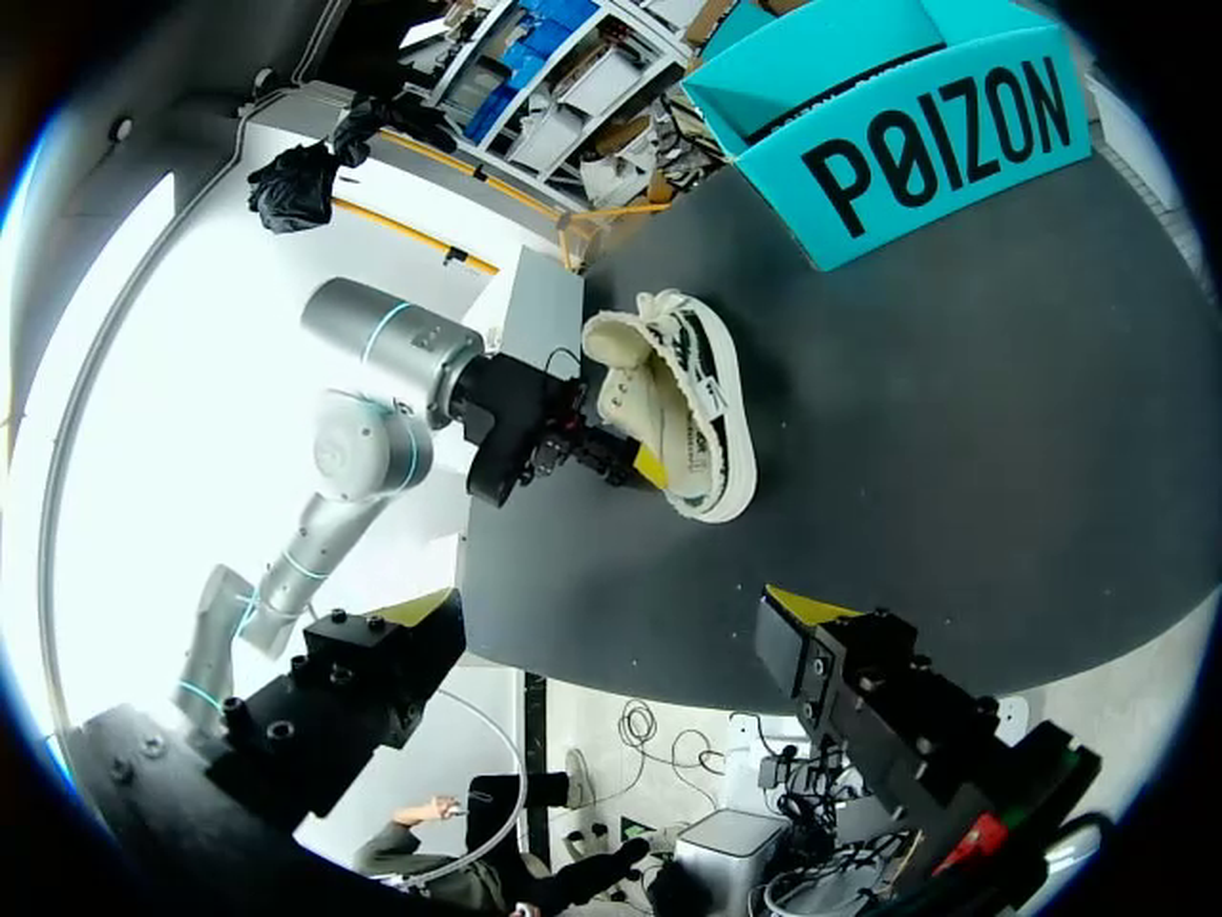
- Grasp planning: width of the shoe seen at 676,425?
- 123 millimetres
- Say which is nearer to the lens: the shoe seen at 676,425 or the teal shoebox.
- the teal shoebox
